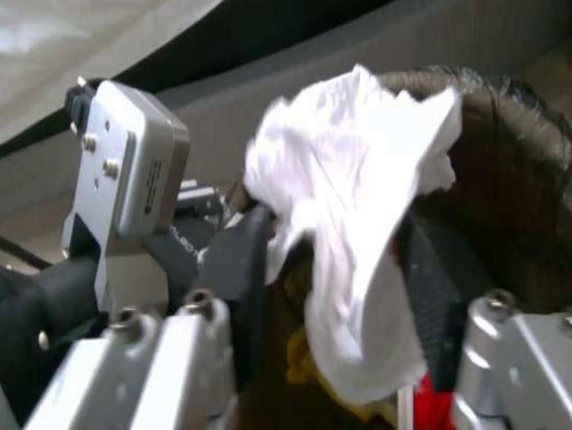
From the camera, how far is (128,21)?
484 millimetres

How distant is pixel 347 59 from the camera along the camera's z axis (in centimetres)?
52.6

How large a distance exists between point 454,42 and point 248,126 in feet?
1.143

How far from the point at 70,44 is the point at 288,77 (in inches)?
12.29

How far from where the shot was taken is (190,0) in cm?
45.7

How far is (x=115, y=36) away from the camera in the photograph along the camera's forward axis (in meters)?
0.498

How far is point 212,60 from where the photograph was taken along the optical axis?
0.535 m

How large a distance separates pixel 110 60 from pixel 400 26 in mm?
426

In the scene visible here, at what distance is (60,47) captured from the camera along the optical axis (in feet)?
1.691

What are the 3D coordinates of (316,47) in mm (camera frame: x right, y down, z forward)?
(46, -185, 515)

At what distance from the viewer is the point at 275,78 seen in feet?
1.766

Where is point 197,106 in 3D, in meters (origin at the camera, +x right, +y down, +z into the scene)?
(-0.141, -0.131, 0.568)

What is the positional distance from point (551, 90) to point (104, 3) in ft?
2.093

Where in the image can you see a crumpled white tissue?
[347,207]

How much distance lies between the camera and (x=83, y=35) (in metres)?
0.498
